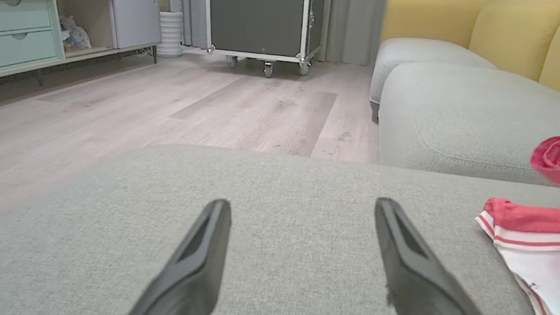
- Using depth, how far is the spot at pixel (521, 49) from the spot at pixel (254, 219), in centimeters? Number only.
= 180.9
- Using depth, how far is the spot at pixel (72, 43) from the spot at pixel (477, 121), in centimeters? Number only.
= 239.3
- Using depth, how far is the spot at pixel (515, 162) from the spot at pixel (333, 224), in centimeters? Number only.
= 44.7
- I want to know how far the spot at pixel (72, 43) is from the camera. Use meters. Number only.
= 2.329
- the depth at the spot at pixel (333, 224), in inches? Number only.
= 12.4
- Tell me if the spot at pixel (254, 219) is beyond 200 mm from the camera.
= yep
